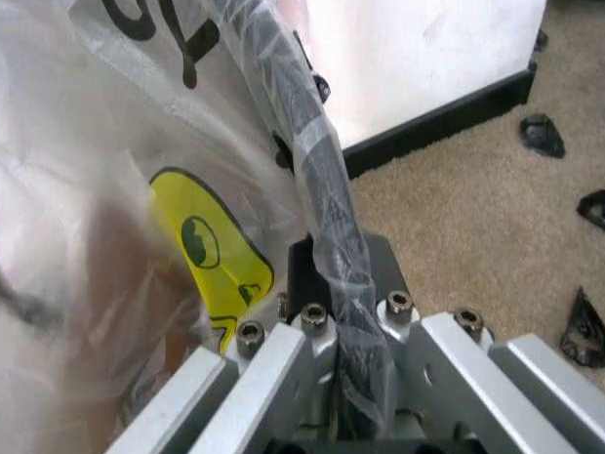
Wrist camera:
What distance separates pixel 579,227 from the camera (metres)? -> Depth: 0.424 m.
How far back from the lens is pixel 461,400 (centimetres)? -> Pixel 461,400 sits about 6.7 cm away.
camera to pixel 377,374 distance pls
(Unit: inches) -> Around 3.4 in.
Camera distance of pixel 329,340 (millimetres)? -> Roughly 86 mm.
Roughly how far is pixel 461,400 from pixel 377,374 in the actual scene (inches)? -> About 0.9 in.
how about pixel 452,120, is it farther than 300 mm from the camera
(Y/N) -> Y
